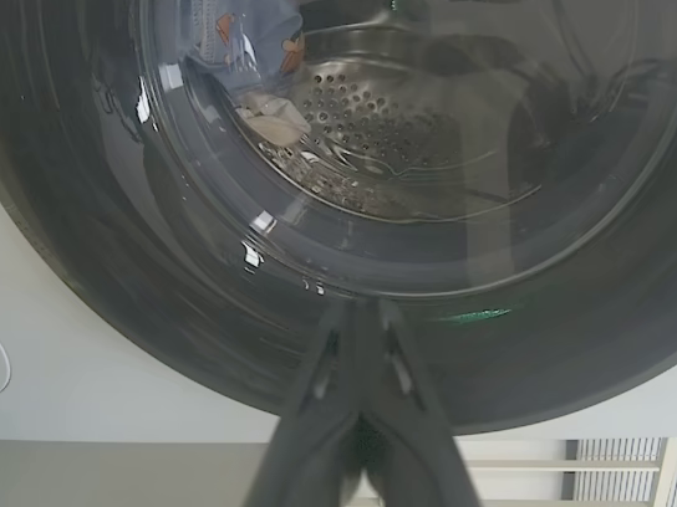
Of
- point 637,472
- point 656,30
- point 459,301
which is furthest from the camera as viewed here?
point 637,472

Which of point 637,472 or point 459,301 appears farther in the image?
point 637,472

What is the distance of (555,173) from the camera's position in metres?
0.34

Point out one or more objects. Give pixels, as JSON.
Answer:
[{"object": "drum", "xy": [352, 134]}]

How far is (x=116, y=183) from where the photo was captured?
342mm

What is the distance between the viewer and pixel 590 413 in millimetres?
425

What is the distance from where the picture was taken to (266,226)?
0.39 meters

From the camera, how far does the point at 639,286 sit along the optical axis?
33.7cm

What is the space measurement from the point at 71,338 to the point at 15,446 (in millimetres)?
278

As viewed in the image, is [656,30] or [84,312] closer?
[656,30]

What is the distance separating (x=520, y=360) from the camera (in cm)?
37.1

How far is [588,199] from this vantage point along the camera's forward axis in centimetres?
33.4

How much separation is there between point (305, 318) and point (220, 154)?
11.3 centimetres

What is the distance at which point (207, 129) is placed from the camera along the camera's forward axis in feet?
1.19

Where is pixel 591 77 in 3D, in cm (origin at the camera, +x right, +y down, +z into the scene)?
(13.4, -9.4, 31.0)

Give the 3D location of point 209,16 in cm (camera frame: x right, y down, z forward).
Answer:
(-7.4, -13.4, 33.8)

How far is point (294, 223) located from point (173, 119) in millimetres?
97

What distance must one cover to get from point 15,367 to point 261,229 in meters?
0.23
